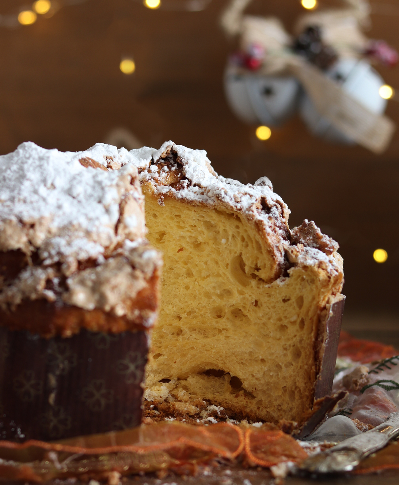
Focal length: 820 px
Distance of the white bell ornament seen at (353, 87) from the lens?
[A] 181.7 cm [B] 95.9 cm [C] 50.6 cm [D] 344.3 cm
C
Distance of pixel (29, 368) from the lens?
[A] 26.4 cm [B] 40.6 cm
A
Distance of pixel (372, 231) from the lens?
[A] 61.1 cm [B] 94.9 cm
A
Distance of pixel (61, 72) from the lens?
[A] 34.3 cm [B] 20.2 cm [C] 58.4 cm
C
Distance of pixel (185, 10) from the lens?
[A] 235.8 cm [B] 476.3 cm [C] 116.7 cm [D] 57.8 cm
D
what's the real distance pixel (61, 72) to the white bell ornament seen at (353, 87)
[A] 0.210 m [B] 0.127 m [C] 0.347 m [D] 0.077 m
A
